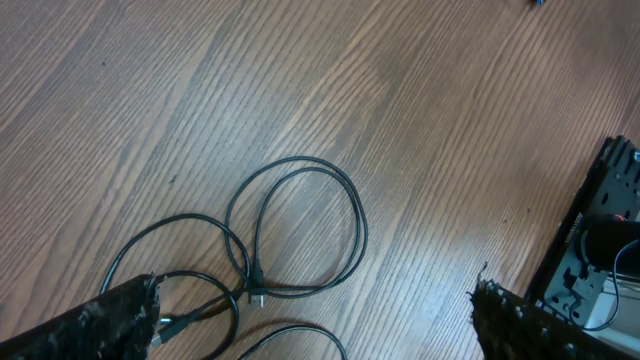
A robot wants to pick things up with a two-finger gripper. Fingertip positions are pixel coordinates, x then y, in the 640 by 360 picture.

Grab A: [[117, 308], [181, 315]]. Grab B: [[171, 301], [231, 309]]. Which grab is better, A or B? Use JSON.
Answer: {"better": "B", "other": "misses"}

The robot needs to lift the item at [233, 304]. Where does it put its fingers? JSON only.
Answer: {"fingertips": [[213, 280], [213, 314]]}

